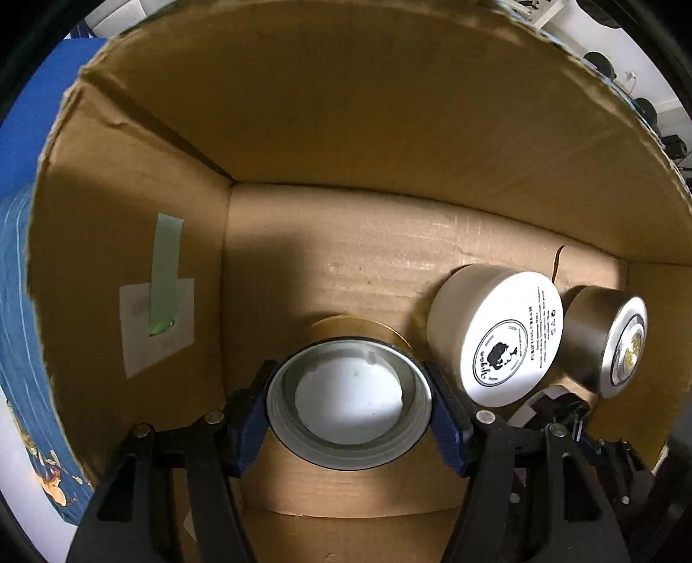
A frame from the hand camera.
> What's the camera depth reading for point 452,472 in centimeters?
About 15.6 centimetres.
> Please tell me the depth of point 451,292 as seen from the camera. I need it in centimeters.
About 11.8 centimetres.
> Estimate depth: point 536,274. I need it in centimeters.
About 9.3 centimetres.
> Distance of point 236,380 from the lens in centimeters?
About 13.8 centimetres.
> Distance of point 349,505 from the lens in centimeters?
About 15.7 centimetres.
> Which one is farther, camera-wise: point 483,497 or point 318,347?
Point 318,347.
